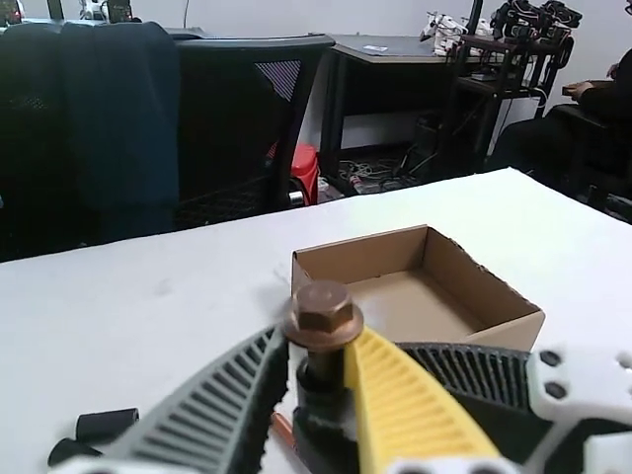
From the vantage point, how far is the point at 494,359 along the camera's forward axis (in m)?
0.12

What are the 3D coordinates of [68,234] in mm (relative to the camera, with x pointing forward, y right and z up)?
(568, -315, 6)

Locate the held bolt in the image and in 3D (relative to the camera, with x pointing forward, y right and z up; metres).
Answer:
(321, 314), at (0.107, 0.001, -0.018)

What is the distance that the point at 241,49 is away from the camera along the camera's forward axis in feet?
1.74

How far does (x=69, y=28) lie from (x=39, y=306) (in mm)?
272

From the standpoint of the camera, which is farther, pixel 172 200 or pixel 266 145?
pixel 266 145

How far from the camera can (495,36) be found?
1.95m

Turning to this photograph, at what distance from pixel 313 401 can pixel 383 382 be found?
0.04 meters

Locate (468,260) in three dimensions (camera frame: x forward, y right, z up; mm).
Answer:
(409, 139, -19)

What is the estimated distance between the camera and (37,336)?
35.4 centimetres

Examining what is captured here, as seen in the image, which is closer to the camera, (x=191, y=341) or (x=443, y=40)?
(x=191, y=341)

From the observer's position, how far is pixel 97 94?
44.6 centimetres

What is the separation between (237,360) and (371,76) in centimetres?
239.4

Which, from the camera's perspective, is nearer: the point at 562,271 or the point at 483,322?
the point at 483,322

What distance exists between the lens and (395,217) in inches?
21.66

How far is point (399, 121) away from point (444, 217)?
7.306 ft

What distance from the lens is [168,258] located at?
0.45m

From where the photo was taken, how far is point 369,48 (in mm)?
2110
